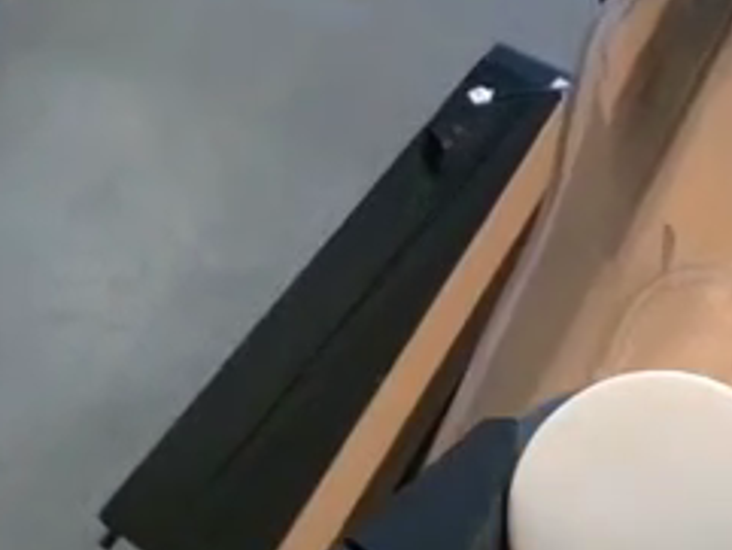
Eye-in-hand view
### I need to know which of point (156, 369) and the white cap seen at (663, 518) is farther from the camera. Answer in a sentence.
Of point (156, 369) and the white cap seen at (663, 518), the camera is farther from point (156, 369).

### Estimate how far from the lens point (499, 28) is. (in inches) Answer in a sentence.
Seen from the camera, point (499, 28) lies at a depth of 56.6 inches.

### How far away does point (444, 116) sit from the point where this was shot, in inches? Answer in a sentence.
The distance from the camera to point (444, 116) is 29.0 inches.

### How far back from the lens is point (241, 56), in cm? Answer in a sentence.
Looking through the camera, point (241, 56) is about 150.1 centimeters away.

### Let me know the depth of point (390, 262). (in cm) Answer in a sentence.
Point (390, 262) is at a depth of 70.3 centimeters.

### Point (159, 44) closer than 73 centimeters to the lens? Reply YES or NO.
NO

